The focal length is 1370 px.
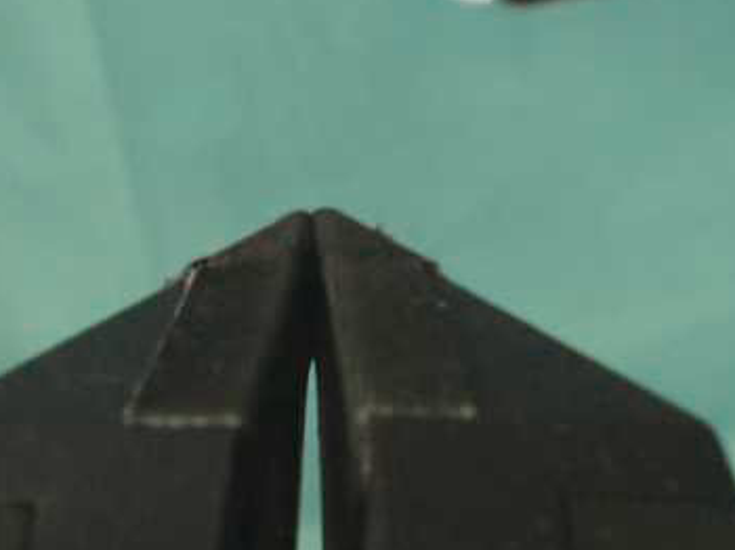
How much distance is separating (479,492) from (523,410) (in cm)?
1.2

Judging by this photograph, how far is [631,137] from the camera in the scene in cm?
44.4

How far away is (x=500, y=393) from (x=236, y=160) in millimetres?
364

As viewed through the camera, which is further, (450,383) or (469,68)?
(469,68)

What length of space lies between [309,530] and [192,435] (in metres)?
0.383

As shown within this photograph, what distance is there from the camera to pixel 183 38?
45.0 centimetres

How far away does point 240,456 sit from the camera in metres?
0.095

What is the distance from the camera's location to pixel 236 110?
452 millimetres

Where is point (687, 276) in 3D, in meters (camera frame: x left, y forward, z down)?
(-0.104, 0.447, 0.000)

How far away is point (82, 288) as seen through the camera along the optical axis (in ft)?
1.518

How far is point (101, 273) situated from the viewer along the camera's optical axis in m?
0.461

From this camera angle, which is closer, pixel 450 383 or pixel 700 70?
pixel 450 383

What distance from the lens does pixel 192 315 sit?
4.46 inches

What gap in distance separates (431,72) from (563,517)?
0.374 meters

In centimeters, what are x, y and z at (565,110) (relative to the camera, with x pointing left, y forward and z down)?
(-6.4, 44.4, -5.4)

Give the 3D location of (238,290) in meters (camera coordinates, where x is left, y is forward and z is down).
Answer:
(0.011, 0.121, 0.001)

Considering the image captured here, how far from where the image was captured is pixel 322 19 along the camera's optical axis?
44.6cm

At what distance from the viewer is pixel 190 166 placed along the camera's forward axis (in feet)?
1.493

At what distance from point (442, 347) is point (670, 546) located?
30 mm

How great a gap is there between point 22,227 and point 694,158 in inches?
8.85

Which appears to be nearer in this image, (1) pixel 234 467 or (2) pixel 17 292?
(1) pixel 234 467
